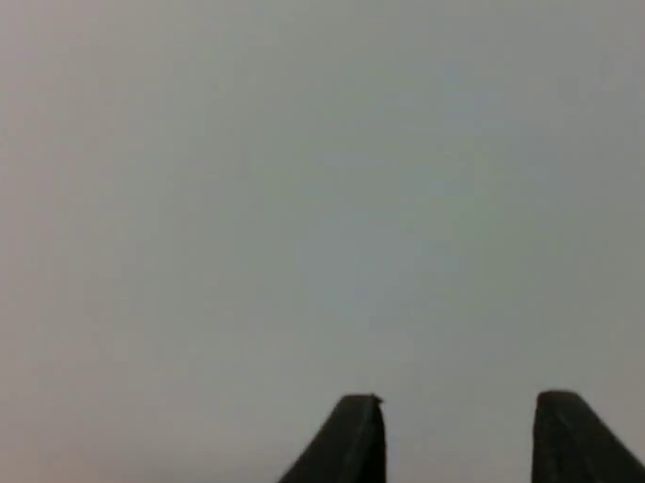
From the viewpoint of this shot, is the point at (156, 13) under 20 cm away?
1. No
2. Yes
1. No
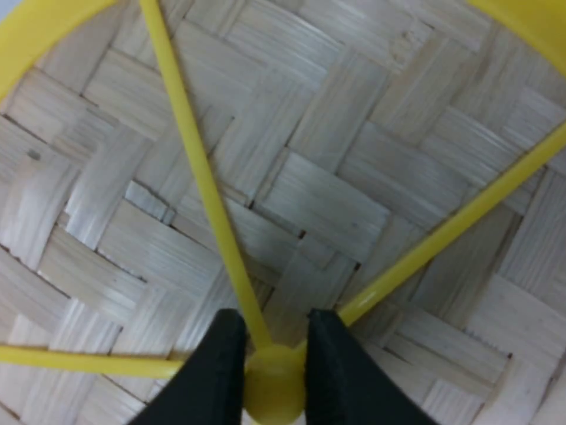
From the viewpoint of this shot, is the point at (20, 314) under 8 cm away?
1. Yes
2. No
2. No
